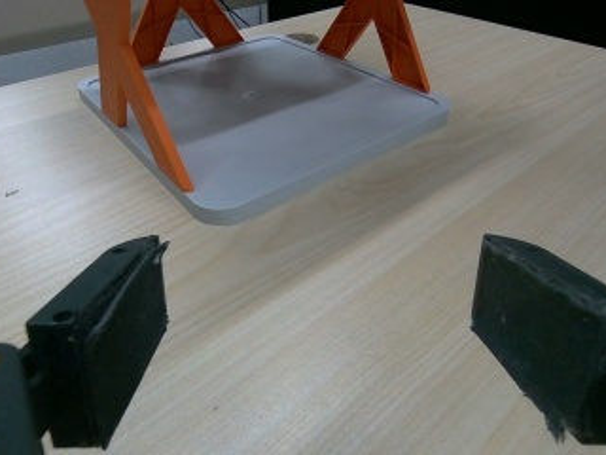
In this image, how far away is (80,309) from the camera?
0.06 m

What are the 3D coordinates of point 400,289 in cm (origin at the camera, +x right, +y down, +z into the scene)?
(4.9, 3.1, 20.8)

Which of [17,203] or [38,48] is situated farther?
[38,48]

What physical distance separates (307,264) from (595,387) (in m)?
0.16

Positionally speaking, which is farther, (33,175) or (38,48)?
(38,48)

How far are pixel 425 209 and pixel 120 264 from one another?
0.21m

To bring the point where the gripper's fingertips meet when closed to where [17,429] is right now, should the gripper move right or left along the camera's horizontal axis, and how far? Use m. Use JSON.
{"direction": "left", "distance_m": 0.038}

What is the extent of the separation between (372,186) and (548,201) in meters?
0.11

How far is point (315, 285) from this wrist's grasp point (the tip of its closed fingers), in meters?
0.10

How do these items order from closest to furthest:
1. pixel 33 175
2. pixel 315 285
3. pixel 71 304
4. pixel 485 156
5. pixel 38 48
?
pixel 71 304 → pixel 315 285 → pixel 33 175 → pixel 485 156 → pixel 38 48

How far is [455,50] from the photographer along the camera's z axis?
1.566 feet

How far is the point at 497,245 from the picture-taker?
3.61 inches

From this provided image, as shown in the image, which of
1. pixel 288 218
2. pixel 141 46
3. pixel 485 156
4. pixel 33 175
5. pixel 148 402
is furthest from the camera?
pixel 141 46

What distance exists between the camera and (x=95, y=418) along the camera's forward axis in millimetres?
64

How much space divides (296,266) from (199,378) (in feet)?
0.25

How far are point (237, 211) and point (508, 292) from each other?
17.5cm

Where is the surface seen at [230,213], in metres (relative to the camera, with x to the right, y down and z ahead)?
(-0.043, -0.008, 0.239)

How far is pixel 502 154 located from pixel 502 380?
191 millimetres

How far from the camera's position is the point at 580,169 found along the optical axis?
0.30 m

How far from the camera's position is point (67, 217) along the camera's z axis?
0.786 feet

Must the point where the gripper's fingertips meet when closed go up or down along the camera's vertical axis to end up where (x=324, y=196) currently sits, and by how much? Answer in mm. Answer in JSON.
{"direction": "up", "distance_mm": 27}

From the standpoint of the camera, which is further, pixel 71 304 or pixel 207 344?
pixel 207 344

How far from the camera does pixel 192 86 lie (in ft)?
1.21

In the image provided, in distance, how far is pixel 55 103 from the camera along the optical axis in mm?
351

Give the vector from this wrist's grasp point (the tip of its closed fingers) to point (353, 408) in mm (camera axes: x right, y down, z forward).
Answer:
(14, 63, 48)

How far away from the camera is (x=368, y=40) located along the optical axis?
0.49 meters

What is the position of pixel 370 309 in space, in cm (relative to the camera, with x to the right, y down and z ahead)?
(3.2, 3.9, 19.8)
